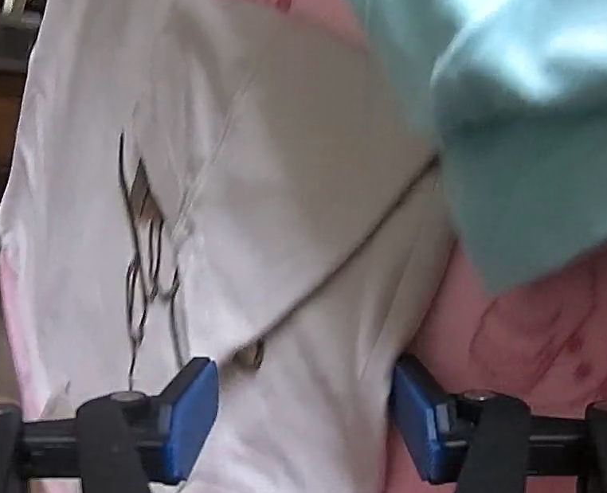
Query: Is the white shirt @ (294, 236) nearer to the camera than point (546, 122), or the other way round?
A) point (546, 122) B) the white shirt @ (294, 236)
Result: A
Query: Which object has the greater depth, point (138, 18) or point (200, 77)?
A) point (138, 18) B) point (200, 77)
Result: A
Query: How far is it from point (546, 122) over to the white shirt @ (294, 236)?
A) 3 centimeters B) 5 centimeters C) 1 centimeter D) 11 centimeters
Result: D
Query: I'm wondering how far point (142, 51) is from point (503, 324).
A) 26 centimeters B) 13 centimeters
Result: A
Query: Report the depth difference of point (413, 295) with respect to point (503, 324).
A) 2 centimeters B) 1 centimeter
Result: A
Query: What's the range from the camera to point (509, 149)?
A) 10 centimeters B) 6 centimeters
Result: A
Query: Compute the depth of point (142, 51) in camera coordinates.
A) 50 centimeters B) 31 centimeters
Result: B
